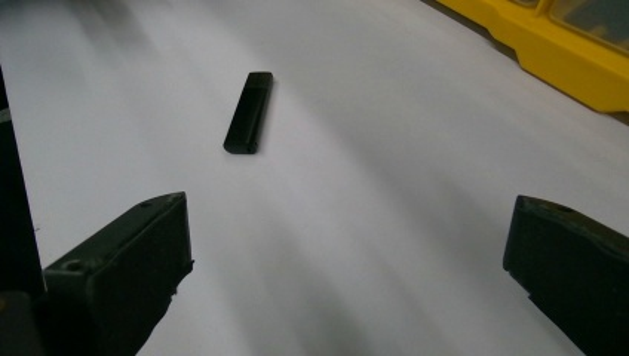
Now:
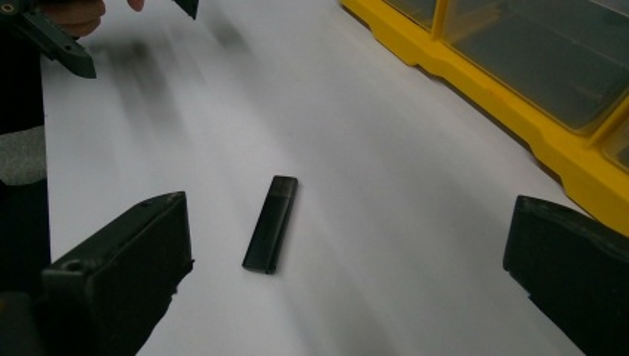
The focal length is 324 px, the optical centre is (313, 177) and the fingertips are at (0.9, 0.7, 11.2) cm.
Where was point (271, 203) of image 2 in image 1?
[247, 94]
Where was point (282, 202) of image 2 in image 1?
[259, 92]
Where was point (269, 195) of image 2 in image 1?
[245, 88]
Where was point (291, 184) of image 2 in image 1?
[266, 77]
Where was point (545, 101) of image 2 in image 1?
out of view
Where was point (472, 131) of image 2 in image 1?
[434, 26]
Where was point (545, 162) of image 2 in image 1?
[501, 40]
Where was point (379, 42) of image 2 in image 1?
out of view
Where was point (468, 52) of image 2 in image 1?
out of view
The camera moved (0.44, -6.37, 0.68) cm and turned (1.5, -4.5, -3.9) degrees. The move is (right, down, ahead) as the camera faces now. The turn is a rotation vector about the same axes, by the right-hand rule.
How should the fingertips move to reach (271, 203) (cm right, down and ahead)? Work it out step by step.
Match in image 1: (247, 94)
Lens distortion: small
Corrected for the turn = (247, 94) rotated by (-1.5, 4.5, 3.9) degrees = (279, 101)
Disparity in y = 101 - 203 = -102 px
Pixels from centre = 101 - 177 = -76 px
Depth = (focal length * move down - pixels from centre * move ahead) / disparity = (324 * (-6.37) - (-76) * 0.68) / (-102) = (-2063.88 - (-51.68)) / (-102) = -2012.2 / (-102) = 19.7 cm
Right of the camera = (x - centre x) * depth / focal length = (271 - 313) * 19.7 / 324 = -2.6 cm
Down from the camera = (y - centre y) * depth / focal length = (203 - 177) * 19.7 / 324 = 1.6 cm
From the fingertips = (right, down, depth) - fingertips = (-2.6, 1.6, 19.7) - (0.9, 0.7, 11.2) = (-3.5, 0.9, 8.5) cm
Between the fingers? no
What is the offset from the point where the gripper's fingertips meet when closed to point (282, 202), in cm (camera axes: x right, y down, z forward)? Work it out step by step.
Match in image 1: (259, 92)
Lens distortion: small
Corrected for the turn = (259, 92) rotated by (-1.5, 4.5, 3.9) degrees = (291, 99)
Disparity in y = 99 - 202 = -103 px
Pixels from centre = 99 - 177 = -78 px
Depth = (focal length * move down - pixels from centre * move ahead) / disparity = (324 * (-6.37) - (-78) * 0.68) / (-103) = (-2063.88 - (-53.04)) / (-103) = -2010.84 / (-103) = 19.5 cm
Right of the camera = (x - centre x) * depth / focal length = (282 - 313) * 19.5 / 324 = -1.9 cm
Down from the camera = (y - centre y) * depth / focal length = (202 - 177) * 19.5 / 324 = 1.5 cm
From the fingertips = (right, down, depth) - fingertips = (-1.9, 1.5, 19.5) - (0.9, 0.7, 11.2) = (-2.8, 0.8, 8.3) cm
Between the fingers? no
